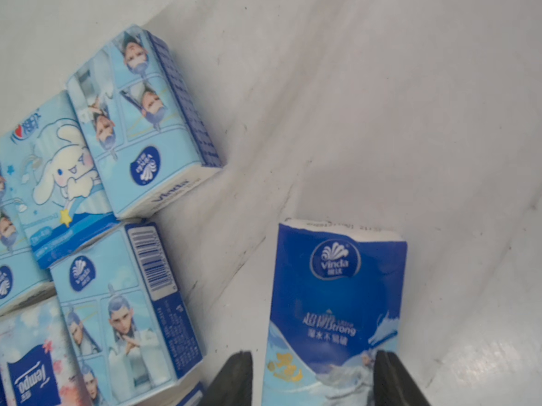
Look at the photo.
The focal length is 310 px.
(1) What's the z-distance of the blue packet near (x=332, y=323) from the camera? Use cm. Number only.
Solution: 10.6
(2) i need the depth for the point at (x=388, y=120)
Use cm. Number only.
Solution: 13.7
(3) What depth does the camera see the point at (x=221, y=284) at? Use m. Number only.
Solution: 0.169
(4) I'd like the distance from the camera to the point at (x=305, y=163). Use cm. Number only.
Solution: 15.2
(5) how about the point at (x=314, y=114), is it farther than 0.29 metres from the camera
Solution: No.
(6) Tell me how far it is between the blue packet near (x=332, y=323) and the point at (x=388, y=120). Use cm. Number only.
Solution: 8.7
